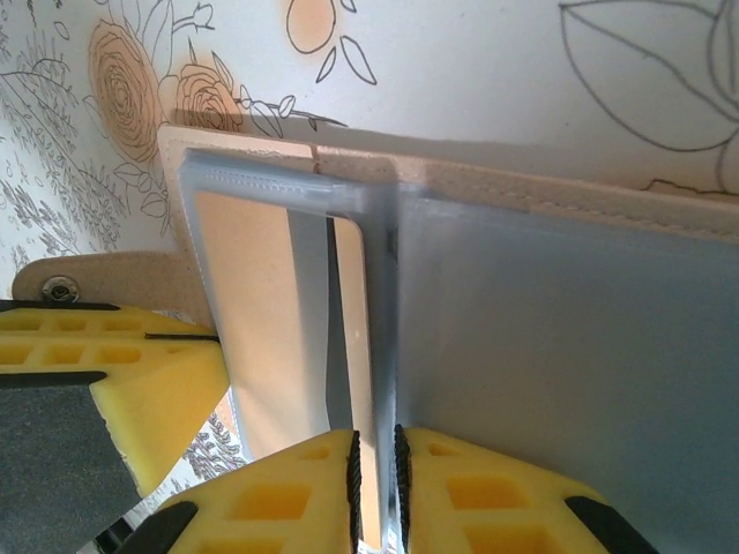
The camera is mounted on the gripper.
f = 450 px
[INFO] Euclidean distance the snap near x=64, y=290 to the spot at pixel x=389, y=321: 0.11 m
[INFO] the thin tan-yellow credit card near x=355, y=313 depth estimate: 0.09 m
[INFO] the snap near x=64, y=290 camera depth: 0.14 m
